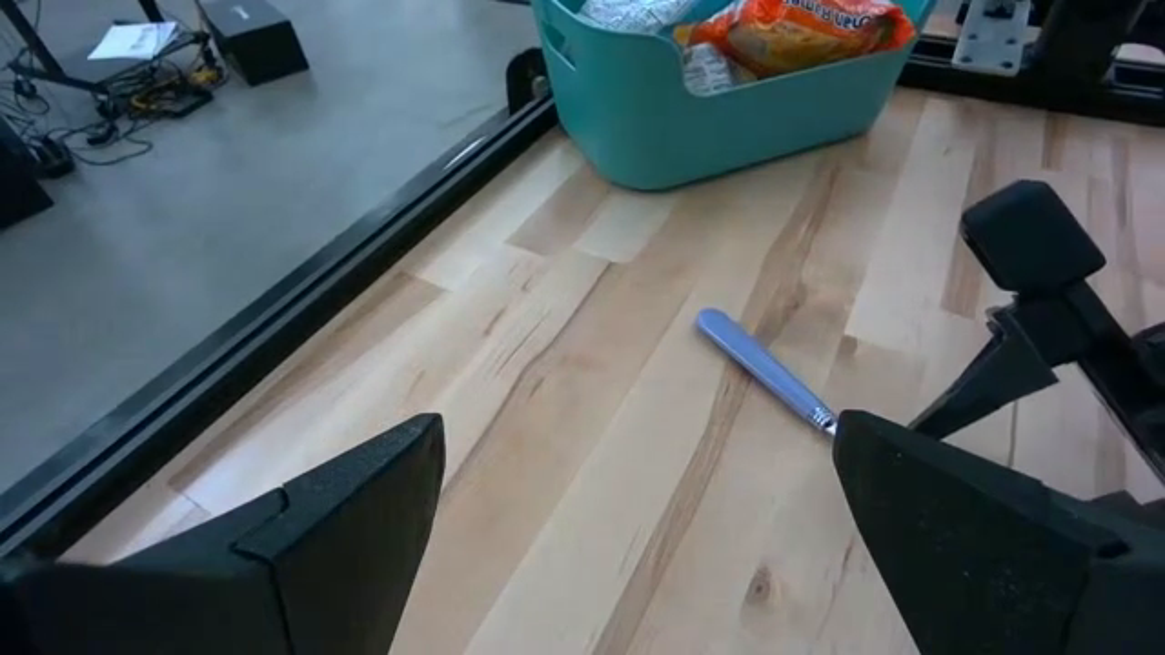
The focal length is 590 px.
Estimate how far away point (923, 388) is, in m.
0.299
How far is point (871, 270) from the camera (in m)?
0.360
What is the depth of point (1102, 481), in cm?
26.0
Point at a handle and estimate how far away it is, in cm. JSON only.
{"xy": [718, 326], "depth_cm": 32.5}
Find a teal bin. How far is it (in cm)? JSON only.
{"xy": [661, 137], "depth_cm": 38.3}
